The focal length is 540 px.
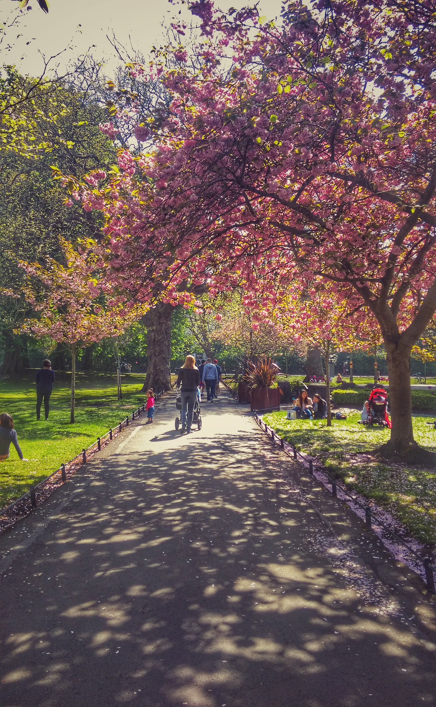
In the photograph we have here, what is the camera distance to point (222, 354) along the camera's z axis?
61438 mm

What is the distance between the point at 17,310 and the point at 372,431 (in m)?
21.8

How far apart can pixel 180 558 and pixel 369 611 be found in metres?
2.04

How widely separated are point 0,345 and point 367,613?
49.2 metres

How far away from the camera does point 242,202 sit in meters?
8.80

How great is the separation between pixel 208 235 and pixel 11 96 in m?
5.21

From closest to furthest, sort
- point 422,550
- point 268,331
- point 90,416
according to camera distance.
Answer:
point 422,550
point 90,416
point 268,331

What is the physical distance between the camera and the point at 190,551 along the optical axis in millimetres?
5867

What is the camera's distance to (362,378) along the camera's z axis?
164 ft

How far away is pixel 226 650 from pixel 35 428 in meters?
13.6

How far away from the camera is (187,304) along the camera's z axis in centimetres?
1270

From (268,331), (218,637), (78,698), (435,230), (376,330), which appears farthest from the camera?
(268,331)

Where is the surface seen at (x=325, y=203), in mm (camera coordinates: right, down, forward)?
(1972, -2742, 9852)

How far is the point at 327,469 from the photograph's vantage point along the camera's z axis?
10375 mm

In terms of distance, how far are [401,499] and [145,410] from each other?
16.2 meters

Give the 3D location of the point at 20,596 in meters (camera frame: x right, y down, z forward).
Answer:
(-1.78, 2.19, 4.87)

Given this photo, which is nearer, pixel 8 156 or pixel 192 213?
pixel 192 213

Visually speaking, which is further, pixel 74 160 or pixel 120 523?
pixel 74 160

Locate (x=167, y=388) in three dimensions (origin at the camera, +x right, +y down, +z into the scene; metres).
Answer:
(-3.09, 2.10, 32.66)

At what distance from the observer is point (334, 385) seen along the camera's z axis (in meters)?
36.7

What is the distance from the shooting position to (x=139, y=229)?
8.50 m

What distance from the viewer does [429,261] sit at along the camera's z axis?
12.3 m

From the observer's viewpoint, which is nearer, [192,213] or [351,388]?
[192,213]
